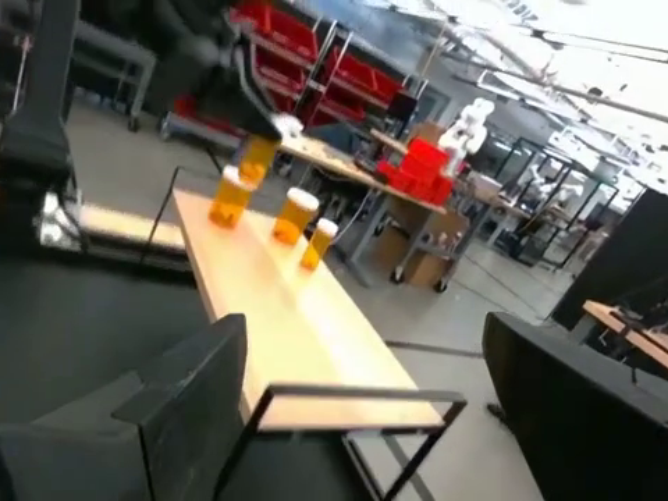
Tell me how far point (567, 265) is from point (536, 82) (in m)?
2.208

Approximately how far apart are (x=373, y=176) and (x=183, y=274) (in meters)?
2.509

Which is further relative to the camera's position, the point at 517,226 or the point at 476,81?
the point at 517,226

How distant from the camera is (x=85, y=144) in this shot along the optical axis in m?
3.205

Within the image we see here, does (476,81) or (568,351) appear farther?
(476,81)

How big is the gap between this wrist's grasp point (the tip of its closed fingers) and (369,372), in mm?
343

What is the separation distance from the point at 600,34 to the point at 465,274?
277.1cm

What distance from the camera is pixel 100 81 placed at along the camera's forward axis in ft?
12.867

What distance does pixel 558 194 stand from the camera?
17.607 feet

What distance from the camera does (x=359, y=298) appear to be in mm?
3209

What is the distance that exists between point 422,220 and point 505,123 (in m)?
2.537

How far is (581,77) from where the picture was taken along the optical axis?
16.251ft

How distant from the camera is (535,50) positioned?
502.8 cm

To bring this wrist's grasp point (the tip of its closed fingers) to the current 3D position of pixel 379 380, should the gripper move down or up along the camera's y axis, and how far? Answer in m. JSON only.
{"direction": "down", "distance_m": 0.105}

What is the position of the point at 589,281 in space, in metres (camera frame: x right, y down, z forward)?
(2.328, 0.288, 4.151)

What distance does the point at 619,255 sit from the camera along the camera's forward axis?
392.9 centimetres

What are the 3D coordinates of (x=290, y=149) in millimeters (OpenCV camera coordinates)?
(-261, -591, 2638)

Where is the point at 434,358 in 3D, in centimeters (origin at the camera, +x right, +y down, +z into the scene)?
(64.9, 70.0, 292.5)

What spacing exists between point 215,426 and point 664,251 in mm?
4398

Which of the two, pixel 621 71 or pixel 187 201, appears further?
pixel 621 71

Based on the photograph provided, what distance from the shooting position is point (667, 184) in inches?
188.28

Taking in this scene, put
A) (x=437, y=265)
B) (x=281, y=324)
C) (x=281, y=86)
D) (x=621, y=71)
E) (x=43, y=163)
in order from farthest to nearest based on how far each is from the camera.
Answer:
(x=621, y=71)
(x=281, y=86)
(x=437, y=265)
(x=43, y=163)
(x=281, y=324)

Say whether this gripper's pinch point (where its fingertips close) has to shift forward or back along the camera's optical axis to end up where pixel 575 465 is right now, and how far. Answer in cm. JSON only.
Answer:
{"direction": "back", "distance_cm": 3.4}

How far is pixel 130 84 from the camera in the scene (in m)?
4.034

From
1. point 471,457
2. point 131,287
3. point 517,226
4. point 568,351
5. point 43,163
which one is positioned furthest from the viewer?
point 517,226

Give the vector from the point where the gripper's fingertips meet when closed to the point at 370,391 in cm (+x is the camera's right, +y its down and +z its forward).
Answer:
(2.1, 8.9, 23.5)

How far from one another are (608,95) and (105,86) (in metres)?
5.095
